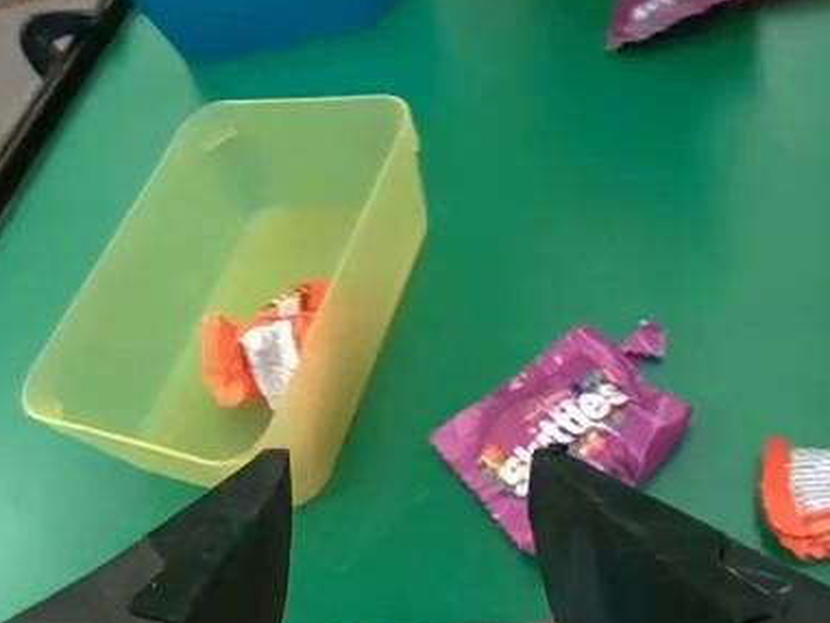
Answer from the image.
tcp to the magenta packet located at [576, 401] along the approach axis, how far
0.149 meters
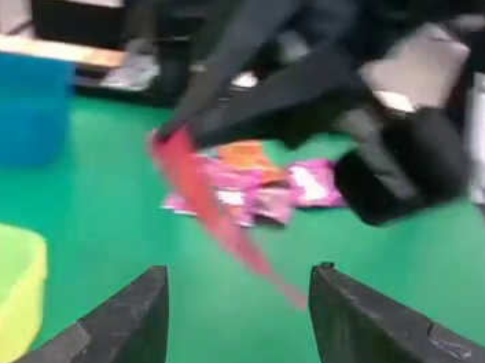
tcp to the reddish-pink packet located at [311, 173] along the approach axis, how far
0.363 meters
